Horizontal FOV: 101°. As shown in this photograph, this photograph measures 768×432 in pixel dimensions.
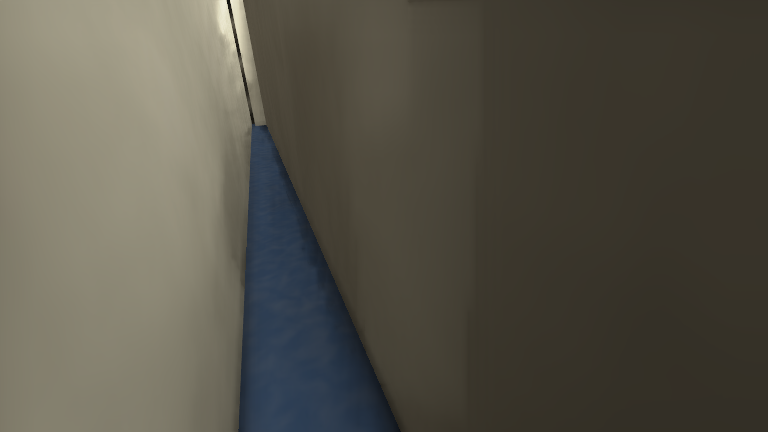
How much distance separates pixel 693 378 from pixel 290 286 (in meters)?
0.727

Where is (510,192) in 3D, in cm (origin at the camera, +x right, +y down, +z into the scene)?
(5.6, -1.0, 14.1)

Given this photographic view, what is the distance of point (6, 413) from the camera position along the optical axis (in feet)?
0.367

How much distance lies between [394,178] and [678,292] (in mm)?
202

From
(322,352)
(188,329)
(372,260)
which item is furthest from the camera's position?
(322,352)

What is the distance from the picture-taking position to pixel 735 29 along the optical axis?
6.8cm

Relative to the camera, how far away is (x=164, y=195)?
31.9cm

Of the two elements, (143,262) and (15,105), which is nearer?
(15,105)

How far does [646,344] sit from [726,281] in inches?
1.24

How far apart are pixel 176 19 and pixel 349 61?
44.8cm

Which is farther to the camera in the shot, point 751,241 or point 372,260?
point 372,260

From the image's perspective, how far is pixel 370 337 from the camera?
1.585 ft

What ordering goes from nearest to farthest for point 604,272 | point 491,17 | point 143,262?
point 604,272 < point 491,17 < point 143,262

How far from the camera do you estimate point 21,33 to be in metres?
0.158

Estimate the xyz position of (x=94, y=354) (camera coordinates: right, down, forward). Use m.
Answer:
(-0.151, 0.072, 0.165)

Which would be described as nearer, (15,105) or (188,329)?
(15,105)

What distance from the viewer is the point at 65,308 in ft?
0.495

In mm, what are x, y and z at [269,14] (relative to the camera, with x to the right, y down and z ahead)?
(-376, -661, 1041)

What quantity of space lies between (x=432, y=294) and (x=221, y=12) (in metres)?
2.770

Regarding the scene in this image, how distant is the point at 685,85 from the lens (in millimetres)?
77

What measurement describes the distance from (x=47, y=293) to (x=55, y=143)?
81 mm

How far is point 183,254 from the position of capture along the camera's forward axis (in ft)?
1.123

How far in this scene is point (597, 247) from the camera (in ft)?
0.350
